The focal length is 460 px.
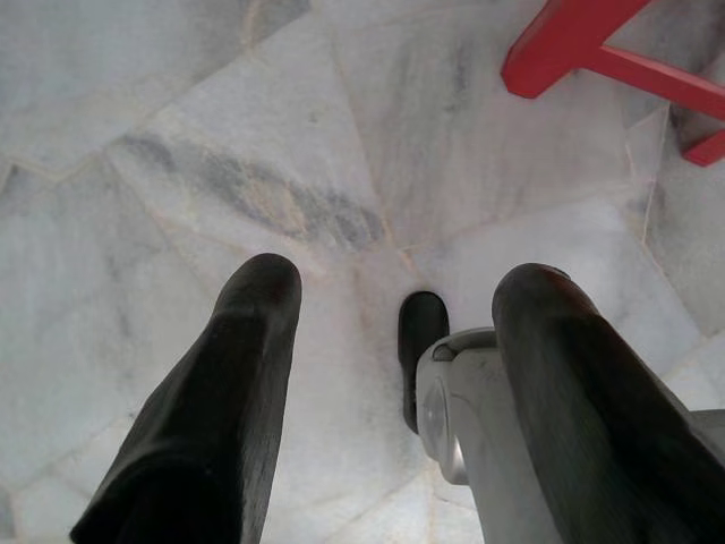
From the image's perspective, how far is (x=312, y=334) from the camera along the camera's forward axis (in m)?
0.644

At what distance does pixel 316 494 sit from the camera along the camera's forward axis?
25.13 inches

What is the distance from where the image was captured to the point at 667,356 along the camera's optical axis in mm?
661

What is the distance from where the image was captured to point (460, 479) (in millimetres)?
241

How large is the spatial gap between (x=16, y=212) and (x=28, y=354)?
202 mm

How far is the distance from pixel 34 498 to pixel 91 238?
37.2 centimetres

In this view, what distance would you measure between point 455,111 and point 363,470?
1.726ft

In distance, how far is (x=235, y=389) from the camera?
6.2 centimetres

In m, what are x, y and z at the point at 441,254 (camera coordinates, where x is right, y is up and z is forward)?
(0.106, 0.022, 0.652)

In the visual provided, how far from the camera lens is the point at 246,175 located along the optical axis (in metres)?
0.650

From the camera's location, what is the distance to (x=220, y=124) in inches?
25.63

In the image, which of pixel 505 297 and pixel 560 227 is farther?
pixel 560 227

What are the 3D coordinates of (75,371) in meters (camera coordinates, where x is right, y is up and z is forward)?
(-0.411, -0.144, 0.643)

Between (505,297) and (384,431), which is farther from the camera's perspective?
(384,431)

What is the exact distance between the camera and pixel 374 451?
2.104 ft

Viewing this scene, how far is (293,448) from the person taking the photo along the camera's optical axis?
2.096 feet

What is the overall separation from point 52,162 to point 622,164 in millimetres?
819

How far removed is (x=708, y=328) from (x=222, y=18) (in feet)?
2.737

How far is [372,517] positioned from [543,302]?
2.133 feet

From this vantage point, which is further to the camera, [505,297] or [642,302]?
[642,302]

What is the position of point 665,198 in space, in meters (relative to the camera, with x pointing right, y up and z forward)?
(0.437, 0.103, 0.665)
